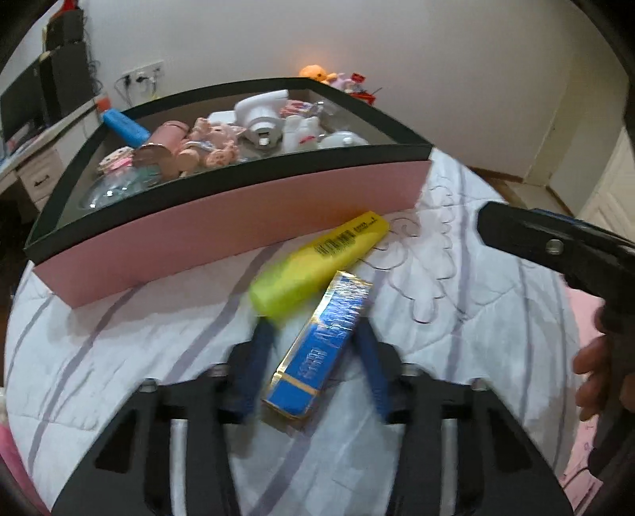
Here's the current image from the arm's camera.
[INFO] can see the carton: yes
[INFO] estimated 3D distance, pixel column 365, row 363 to pixel column 434, row 80: 1.769 meters
[INFO] line length pixel column 290, row 174 to pixel column 447, row 376: 0.137 meters
